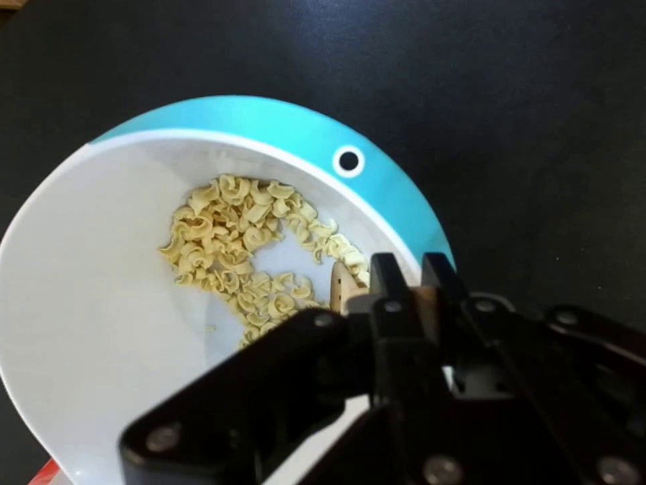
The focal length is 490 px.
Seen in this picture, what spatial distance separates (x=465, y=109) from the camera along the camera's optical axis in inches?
14.66

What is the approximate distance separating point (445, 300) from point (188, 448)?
0.084 meters

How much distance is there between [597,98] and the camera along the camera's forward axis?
0.355 metres

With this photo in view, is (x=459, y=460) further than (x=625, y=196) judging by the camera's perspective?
No

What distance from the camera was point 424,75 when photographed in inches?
14.54

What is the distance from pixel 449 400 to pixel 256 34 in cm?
35.8

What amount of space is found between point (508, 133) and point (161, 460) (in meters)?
0.357

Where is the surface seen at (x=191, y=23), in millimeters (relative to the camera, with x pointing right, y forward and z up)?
(-103, 389, 172)

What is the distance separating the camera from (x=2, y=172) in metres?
0.458

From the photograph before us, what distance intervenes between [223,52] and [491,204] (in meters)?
0.244

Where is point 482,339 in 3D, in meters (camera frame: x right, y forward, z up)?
(0.037, 0.113, -0.022)

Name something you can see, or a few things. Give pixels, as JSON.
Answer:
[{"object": "curly pasta", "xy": [227, 228]}]

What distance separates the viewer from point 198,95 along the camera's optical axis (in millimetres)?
407

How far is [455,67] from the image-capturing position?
0.364 metres

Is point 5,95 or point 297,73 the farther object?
point 5,95

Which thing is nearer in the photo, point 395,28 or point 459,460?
point 459,460

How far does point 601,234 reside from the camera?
38.7cm

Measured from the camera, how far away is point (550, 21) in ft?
1.130
